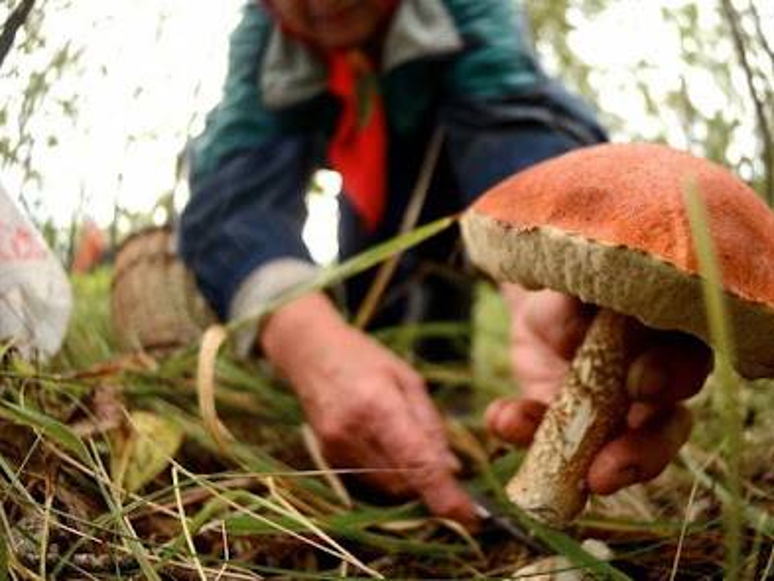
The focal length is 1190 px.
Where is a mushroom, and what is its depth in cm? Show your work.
Pixel: (639, 278)
Edge pixels: (509, 483), (753, 195)
Size in pixels = sqrt((753 - 509)^2 + (483 - 195)^2) = 377 px
True size: about 14.0 cm
Distance = focal length * true size / size in pixels = 1190 * 14.0 / 377 = 44.2 cm
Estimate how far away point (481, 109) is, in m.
0.816
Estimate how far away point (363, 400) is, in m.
0.596
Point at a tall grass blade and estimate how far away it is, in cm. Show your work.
Pixel: (347, 268)
Edge pixels: (227, 327), (453, 217)
Size in pixels = sqrt((453 - 227)^2 + (327 - 217)^2) = 251 px
True size: about 11.9 cm
Distance = focal length * true size / size in pixels = 1190 * 11.9 / 251 = 56.4 cm
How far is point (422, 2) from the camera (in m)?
0.800
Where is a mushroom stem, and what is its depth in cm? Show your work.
Pixel: (576, 424)
Edge pixels: (536, 518), (623, 316)
Size in pixels = sqrt((623 - 536)^2 + (518 - 316)^2) = 220 px
True size: about 9.3 cm
Distance = focal length * true size / size in pixels = 1190 * 9.3 / 220 = 50.3 cm
